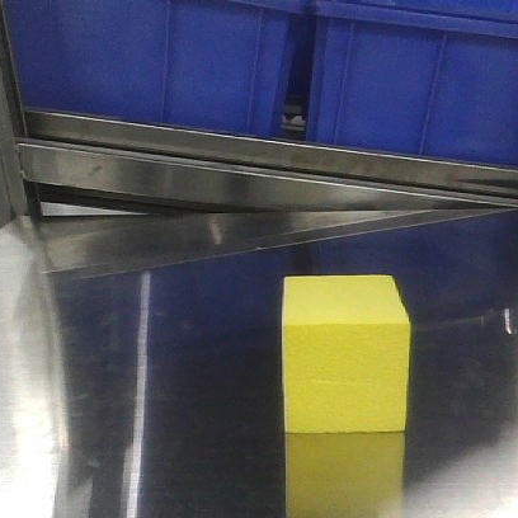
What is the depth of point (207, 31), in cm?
70.2
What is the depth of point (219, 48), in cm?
71.1
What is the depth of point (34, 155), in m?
0.66
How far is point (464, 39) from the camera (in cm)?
67.8
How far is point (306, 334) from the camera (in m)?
0.29
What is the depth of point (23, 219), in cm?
67.7
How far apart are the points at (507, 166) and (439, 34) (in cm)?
16.7
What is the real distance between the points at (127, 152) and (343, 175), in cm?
24.2
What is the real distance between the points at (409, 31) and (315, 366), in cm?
51.3
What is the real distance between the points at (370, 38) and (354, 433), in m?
0.52
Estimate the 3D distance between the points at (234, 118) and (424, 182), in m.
0.23
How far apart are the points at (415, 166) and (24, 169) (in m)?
0.42
